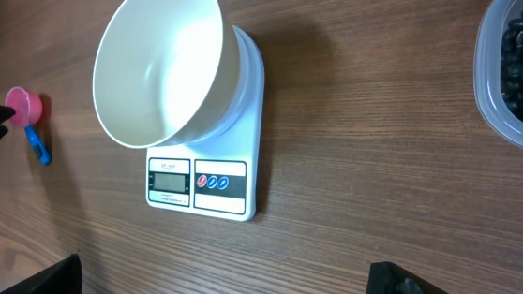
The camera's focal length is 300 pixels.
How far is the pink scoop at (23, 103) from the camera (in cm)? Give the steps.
Actual size ≈ 7.0 cm
Opposite edges: (23, 89), (23, 126)
Size in pixels = 126 - 89 = 37 px
Distance from the camera = focal length × actual size / size in pixels = 300 × 7.0 / 37 = 56.8 cm
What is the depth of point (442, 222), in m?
0.236
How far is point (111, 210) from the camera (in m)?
0.451
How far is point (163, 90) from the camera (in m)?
0.357
